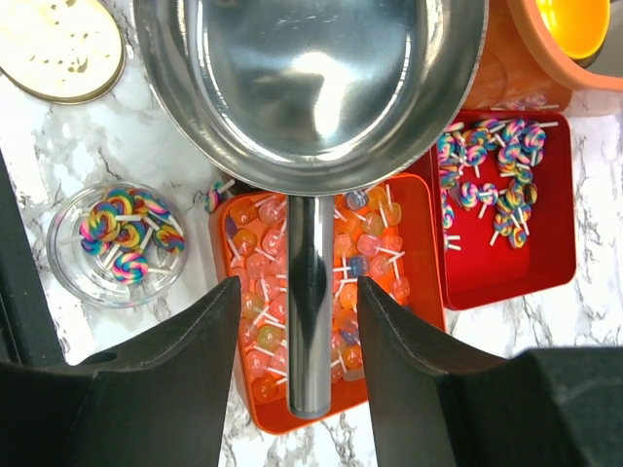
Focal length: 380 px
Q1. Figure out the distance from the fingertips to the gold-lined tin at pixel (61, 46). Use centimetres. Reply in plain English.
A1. About 26.3 cm from the gold-lined tin.

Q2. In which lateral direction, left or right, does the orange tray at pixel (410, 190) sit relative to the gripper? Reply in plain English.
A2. I'm going with right.

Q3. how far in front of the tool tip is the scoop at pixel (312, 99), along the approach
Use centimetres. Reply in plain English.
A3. 5.3 cm more.

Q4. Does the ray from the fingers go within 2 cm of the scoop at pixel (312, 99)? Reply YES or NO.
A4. NO.

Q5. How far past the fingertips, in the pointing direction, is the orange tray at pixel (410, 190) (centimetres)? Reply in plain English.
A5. About 17.8 cm.

